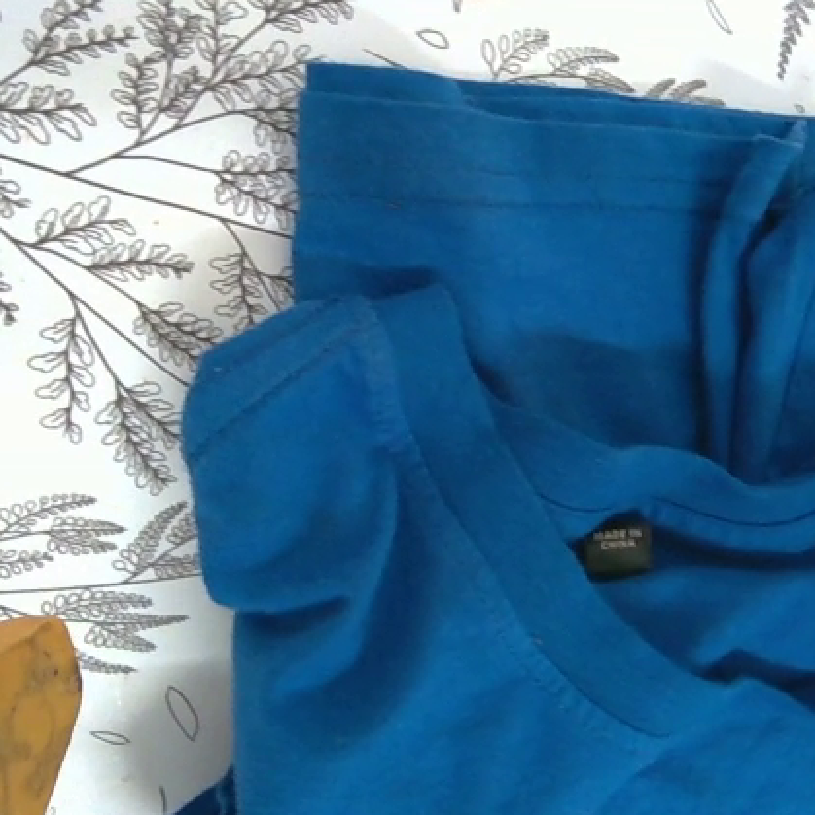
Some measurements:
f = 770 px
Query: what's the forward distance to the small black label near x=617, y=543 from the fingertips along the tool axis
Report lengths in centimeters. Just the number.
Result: 6.4
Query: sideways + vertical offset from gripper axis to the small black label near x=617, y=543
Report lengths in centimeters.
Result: 3.6 right and 3.4 down
